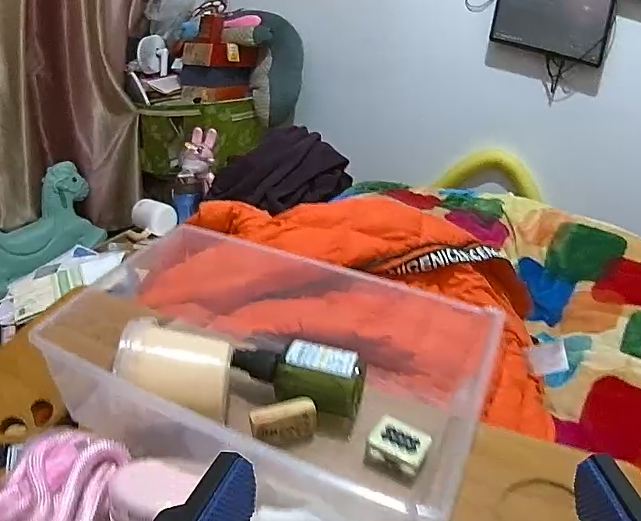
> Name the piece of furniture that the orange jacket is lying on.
the bed
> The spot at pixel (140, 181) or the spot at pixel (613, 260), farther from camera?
the spot at pixel (140, 181)
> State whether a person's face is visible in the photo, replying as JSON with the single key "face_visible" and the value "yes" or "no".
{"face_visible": "no"}
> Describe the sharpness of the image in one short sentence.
The image is somewhat soft, with fine details slightly blurred.
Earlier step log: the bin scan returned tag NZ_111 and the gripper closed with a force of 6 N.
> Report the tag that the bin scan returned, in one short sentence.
The bin scan returned the tag NZ_111.
